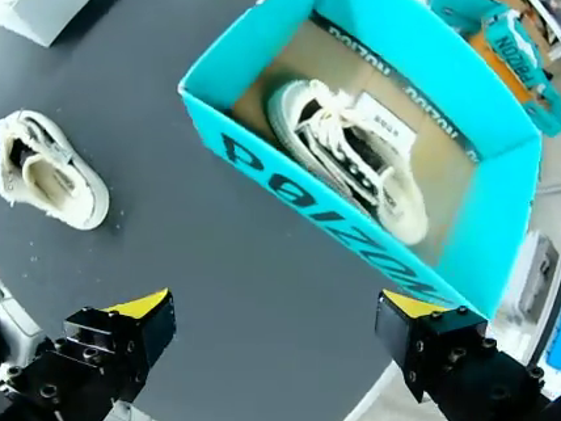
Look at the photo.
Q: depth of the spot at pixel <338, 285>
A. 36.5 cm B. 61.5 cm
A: A
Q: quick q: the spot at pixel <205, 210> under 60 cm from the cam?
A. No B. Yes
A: B
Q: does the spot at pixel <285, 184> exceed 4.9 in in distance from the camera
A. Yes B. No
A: A
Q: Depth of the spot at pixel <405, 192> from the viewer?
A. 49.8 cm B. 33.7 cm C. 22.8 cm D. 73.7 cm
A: B
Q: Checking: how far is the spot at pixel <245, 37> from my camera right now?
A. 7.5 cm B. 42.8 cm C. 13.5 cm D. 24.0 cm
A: D
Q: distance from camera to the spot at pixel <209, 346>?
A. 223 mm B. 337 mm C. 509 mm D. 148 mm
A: B
